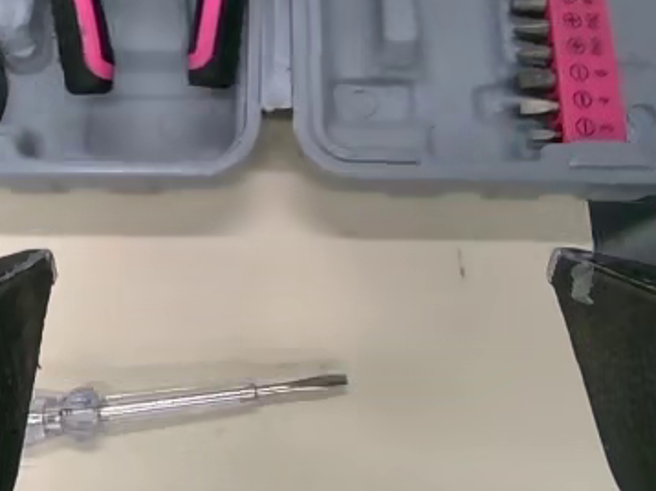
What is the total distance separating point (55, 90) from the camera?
18.9 cm

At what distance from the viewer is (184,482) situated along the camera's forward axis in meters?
0.173

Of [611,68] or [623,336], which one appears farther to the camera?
[611,68]

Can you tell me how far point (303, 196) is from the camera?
7.65 inches

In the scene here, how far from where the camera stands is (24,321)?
86 mm

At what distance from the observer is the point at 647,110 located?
0.199m

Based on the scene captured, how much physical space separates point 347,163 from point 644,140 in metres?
0.081

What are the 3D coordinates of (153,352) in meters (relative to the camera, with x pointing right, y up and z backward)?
(-0.044, -0.027, -0.180)

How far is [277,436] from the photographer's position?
0.178m

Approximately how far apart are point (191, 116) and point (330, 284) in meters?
0.058

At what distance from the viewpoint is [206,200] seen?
0.628 feet

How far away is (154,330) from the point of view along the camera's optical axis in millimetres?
181

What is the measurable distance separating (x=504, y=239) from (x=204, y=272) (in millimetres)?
79

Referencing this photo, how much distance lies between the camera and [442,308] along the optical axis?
189 millimetres

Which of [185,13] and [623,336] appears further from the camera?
[185,13]

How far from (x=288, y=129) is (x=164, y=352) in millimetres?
69

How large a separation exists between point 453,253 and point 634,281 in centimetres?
10.7

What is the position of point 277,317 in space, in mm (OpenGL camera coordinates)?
(-13, -18, -185)

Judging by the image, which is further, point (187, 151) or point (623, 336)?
point (187, 151)

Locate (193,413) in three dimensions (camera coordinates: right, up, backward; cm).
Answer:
(-3.3, -4.1, -17.7)

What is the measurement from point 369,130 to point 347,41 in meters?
0.031
